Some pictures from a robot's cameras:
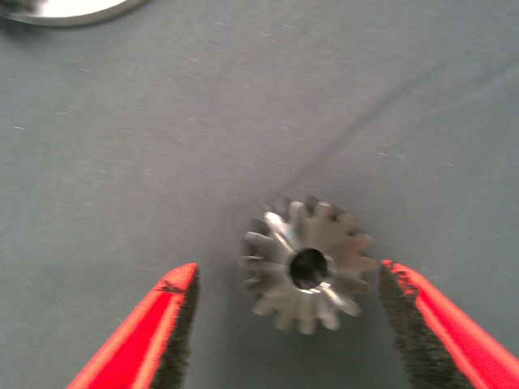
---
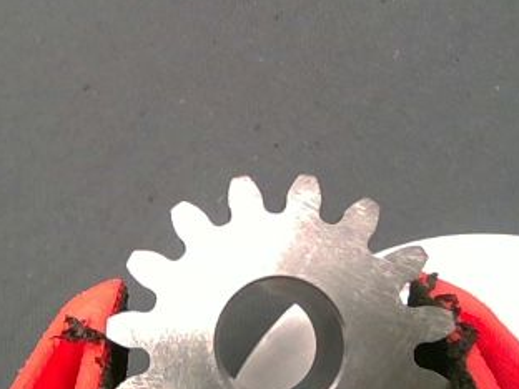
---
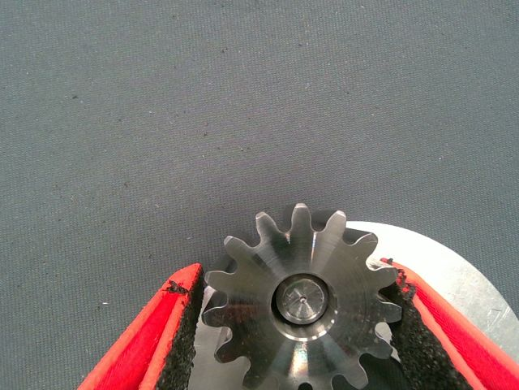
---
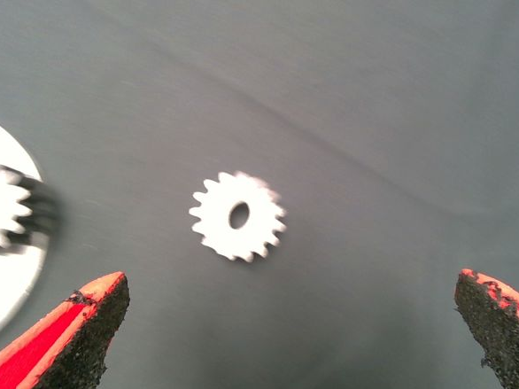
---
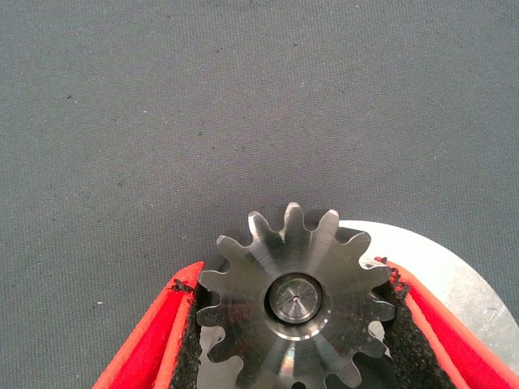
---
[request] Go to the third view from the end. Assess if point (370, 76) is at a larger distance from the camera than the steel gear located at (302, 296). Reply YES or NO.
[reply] YES.
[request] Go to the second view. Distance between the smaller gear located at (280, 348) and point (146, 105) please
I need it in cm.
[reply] 7.5 cm
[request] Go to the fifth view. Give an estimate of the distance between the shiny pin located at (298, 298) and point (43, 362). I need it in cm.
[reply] Around 10.3 cm.
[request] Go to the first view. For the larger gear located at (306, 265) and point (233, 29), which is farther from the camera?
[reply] Point (233, 29) is further.
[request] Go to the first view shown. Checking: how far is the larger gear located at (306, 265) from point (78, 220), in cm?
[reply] My estimate is 9.4 cm.
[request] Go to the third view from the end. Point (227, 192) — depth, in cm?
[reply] It's about 11.9 cm away.
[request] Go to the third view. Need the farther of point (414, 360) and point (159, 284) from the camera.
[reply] Point (159, 284), I'd say.
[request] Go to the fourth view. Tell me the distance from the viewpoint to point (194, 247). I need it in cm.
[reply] Approximately 19.0 cm.
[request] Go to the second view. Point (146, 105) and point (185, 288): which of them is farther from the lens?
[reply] I'd go with point (146, 105).
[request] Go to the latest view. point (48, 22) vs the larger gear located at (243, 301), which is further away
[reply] Point (48, 22) sits farther back.
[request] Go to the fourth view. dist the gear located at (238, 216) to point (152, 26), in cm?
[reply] It's about 12.5 cm.
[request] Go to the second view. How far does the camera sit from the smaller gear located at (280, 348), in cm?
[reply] 16.0 cm, roughly.
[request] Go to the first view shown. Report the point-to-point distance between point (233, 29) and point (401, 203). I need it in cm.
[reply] approx 10.6 cm
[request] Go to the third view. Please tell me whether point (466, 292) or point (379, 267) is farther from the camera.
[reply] Point (466, 292) is further.
